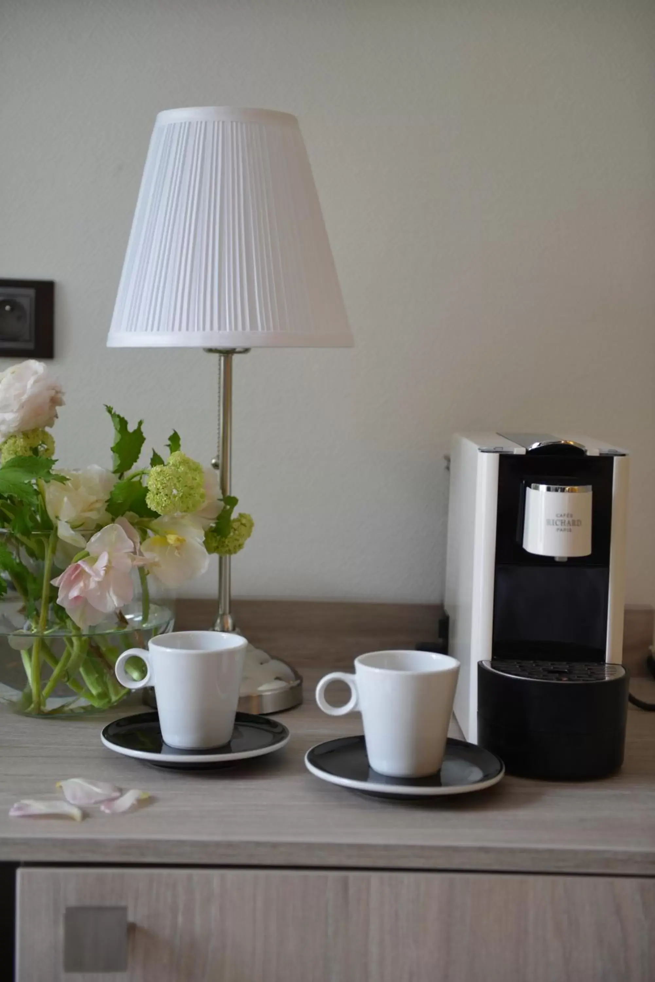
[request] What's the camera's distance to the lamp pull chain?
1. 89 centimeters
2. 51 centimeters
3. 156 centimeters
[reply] 3
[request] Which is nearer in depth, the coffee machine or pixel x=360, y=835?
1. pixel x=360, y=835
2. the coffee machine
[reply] 1
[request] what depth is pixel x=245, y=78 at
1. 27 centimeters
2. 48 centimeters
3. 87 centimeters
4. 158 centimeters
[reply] 4
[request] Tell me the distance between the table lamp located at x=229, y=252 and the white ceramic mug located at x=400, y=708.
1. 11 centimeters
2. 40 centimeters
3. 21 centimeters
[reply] 2
